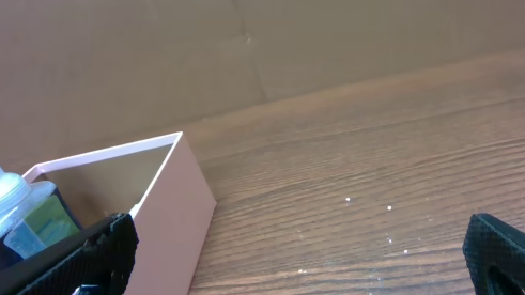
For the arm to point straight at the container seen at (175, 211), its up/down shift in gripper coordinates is 0.153 m down.
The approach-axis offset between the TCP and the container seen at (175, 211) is 0.184 m.
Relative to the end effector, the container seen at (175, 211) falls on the left.
